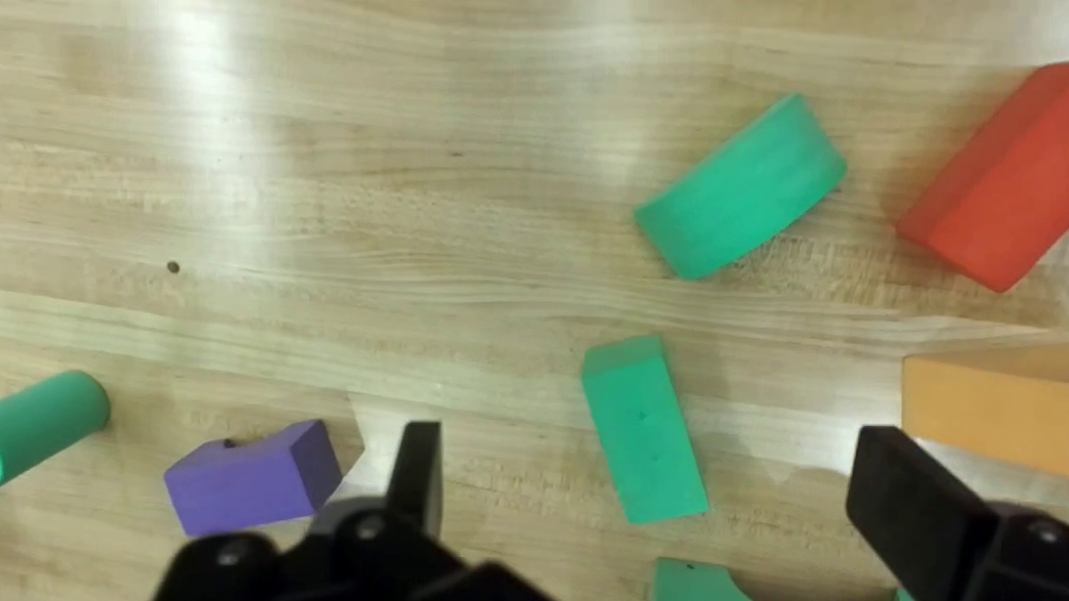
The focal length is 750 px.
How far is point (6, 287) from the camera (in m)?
0.407
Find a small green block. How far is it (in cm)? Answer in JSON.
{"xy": [626, 372], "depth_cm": 31.7}
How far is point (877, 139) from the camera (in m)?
0.306
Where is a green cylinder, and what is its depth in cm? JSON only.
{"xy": [6, 436], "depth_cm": 35.5}
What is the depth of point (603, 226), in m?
0.337
